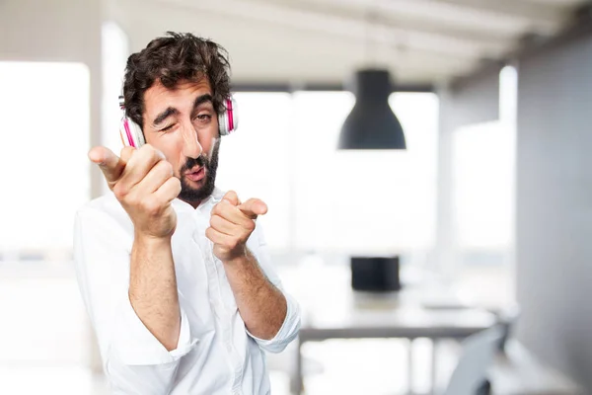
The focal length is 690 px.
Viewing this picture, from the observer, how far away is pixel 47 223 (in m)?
18.1

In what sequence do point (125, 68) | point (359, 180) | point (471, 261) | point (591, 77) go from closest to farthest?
point (125, 68)
point (591, 77)
point (359, 180)
point (471, 261)

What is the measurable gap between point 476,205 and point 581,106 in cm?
565

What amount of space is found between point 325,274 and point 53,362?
8.72 feet

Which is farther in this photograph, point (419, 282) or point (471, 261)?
point (471, 261)

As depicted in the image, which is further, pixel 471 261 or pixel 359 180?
pixel 471 261

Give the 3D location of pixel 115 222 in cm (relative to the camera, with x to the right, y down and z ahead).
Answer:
(-33, 5, 126)

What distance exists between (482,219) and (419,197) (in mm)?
8760

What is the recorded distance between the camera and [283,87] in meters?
8.95

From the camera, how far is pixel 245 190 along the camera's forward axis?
1006 cm

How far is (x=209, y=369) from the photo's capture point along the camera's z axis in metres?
1.31

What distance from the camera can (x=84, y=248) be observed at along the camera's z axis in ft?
4.06

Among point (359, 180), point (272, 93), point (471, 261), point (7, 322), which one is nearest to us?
point (7, 322)

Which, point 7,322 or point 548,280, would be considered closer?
point 548,280

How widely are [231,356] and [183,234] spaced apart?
27cm

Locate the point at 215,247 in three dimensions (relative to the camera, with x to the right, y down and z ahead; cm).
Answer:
(-14, 9, 122)

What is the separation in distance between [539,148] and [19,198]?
15.9 feet

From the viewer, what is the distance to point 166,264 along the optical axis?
1.05m

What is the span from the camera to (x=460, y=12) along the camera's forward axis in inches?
217

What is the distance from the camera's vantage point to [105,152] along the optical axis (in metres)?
0.89

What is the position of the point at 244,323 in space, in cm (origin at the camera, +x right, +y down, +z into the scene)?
(-10, 25, 135)

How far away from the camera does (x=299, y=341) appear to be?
3789 mm

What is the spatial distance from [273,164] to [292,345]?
4.86 m
